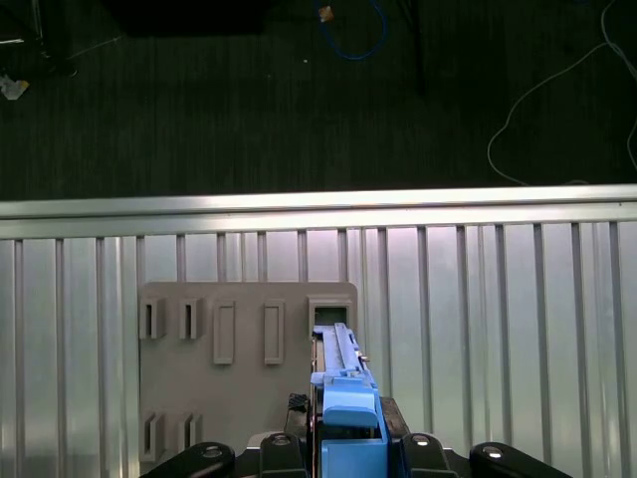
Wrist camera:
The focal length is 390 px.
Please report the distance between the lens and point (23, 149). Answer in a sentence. The distance between the camera and point (23, 149) comes out to 1.18 m.
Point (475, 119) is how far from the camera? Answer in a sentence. In this image, the depth of point (475, 119) is roughly 1.24 m.
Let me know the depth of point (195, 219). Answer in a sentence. Relative to the camera, point (195, 219) sits at a depth of 0.39 m.
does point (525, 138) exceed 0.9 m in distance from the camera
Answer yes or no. yes
